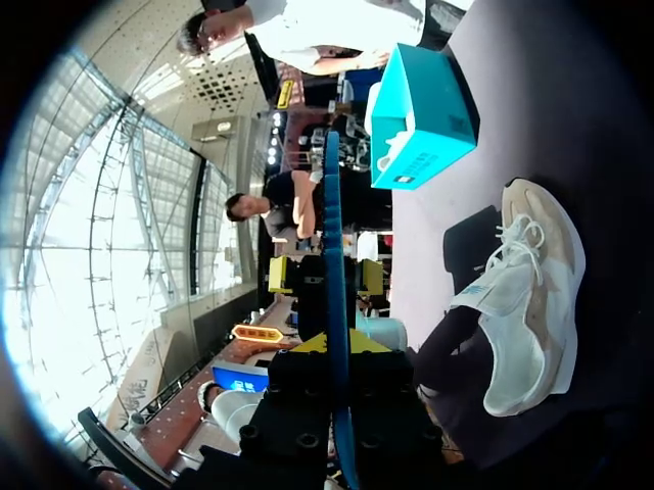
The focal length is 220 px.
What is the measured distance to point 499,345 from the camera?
18.4cm

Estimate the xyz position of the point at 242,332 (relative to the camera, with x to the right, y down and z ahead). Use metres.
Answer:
(-2.464, 2.036, 4.714)

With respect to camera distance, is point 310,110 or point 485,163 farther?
point 310,110

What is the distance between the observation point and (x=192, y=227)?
5210mm

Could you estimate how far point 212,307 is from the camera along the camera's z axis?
5402 millimetres

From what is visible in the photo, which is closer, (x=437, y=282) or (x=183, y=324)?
(x=437, y=282)

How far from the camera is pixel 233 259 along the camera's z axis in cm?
652.8

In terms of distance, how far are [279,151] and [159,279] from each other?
481.9 centimetres

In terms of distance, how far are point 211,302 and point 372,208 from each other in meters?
5.997

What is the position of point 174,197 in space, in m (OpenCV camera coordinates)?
(-4.675, -1.501, 4.555)

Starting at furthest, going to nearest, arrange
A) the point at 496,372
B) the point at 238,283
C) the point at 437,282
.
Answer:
1. the point at 238,283
2. the point at 437,282
3. the point at 496,372

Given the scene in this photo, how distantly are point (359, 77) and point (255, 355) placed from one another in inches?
225.05

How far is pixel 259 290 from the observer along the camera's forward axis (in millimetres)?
7102

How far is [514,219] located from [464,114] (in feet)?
0.919

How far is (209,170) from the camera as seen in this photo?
17.751 feet

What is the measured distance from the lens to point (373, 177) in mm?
670

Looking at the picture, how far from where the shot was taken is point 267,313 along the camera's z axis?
6.560 m

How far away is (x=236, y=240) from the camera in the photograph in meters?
6.601

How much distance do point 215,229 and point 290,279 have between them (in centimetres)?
681.1

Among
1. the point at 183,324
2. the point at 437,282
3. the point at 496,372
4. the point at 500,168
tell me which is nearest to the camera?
the point at 496,372

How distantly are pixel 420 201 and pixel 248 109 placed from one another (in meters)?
6.376

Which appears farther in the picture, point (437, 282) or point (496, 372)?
point (437, 282)

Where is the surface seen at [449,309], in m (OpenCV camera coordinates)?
(0.252, 0.138, 0.445)
